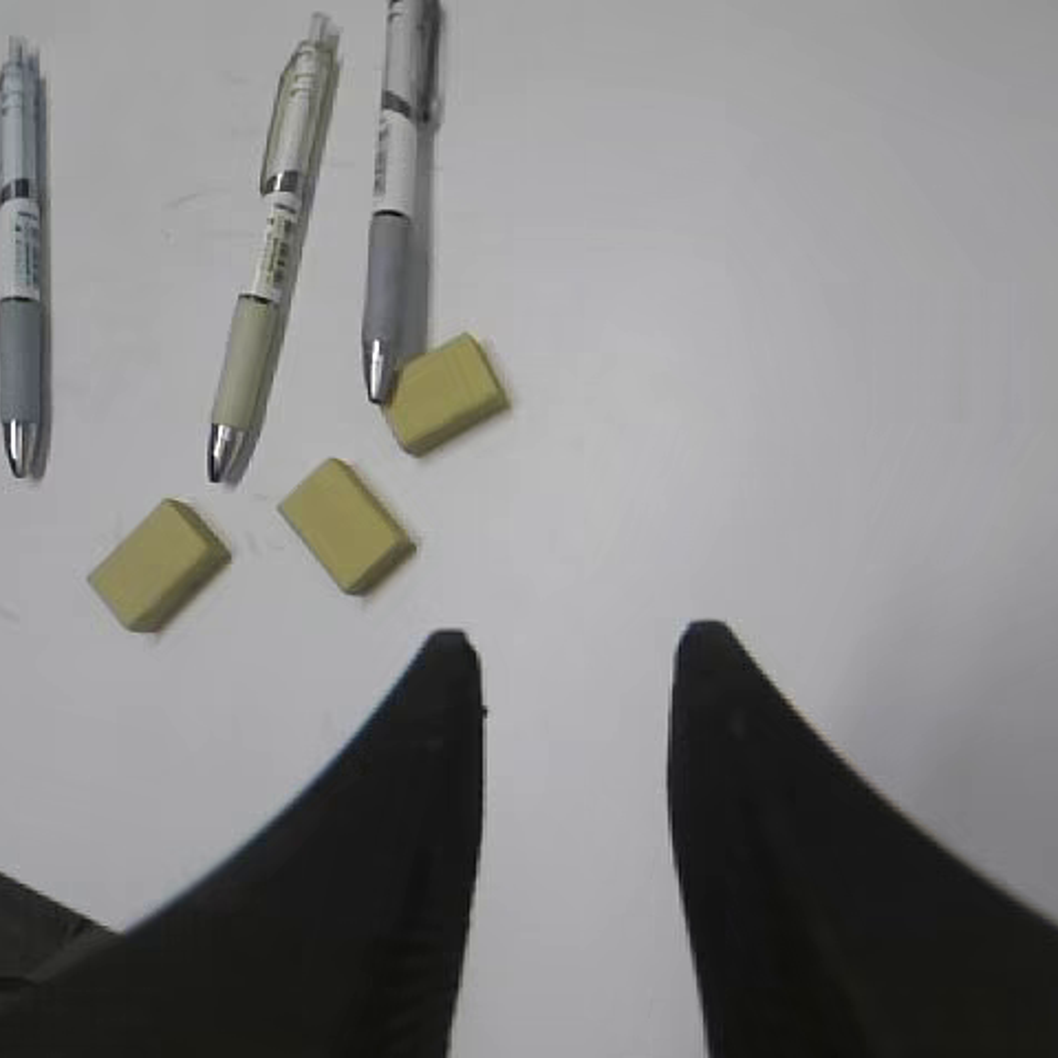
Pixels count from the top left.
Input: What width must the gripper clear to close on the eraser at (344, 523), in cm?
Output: 2.2
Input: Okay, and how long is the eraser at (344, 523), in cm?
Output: 3.3
